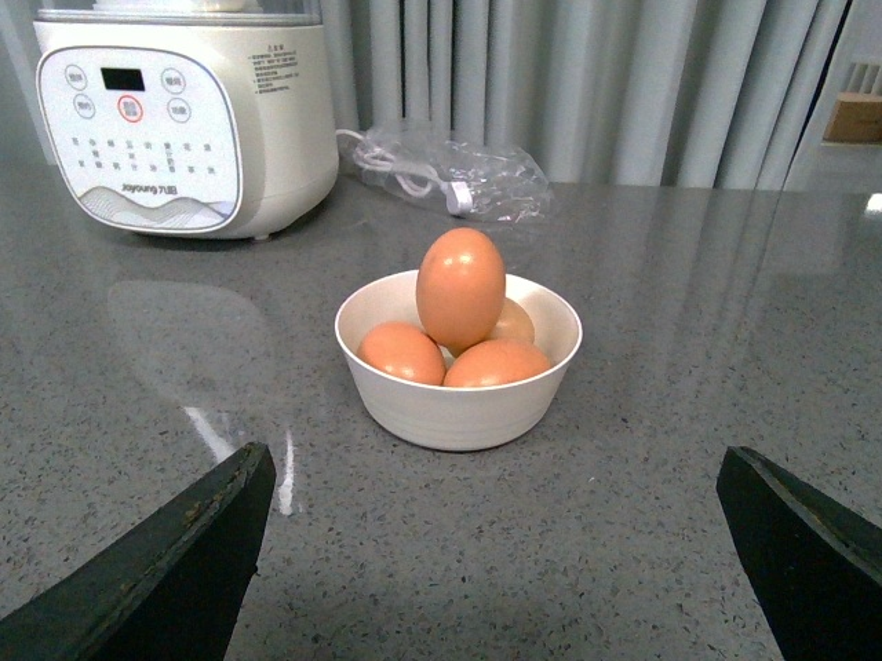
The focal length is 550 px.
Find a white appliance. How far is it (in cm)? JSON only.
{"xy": [188, 110], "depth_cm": 39.0}
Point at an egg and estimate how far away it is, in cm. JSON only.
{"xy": [393, 347], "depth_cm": 25.9}
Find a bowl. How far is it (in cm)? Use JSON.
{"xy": [433, 416], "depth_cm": 23.6}
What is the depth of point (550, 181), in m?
0.703
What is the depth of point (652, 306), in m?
0.396
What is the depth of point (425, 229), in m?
0.531
